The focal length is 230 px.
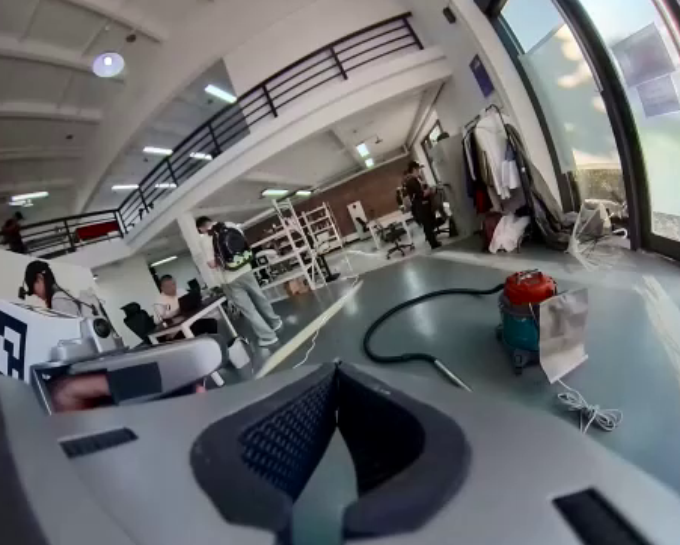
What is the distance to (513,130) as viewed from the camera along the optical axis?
1604 millimetres

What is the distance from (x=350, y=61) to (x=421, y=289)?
3.52m

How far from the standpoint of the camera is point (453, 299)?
6.038 ft

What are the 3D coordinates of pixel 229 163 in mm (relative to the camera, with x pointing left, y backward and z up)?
(1812, -3252, 1752)

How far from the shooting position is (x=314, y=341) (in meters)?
2.13

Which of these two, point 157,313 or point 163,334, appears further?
point 157,313

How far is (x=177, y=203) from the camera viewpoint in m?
3.61

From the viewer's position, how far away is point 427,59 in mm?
2301

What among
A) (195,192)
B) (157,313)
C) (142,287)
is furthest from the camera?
(142,287)

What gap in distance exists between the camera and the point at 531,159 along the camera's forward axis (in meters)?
1.72

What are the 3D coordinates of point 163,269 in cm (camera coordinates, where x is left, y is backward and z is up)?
(491.5, -543.0, -0.3)

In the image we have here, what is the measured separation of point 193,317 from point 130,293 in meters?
4.90

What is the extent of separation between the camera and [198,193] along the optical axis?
350.4 centimetres

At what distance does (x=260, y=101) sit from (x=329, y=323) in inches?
142.12

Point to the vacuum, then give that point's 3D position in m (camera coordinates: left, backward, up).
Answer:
(528,310), at (-0.843, -0.854, -0.186)

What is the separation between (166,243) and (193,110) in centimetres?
345.8

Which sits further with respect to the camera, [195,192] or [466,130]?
[195,192]

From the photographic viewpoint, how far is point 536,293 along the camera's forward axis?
0.84m
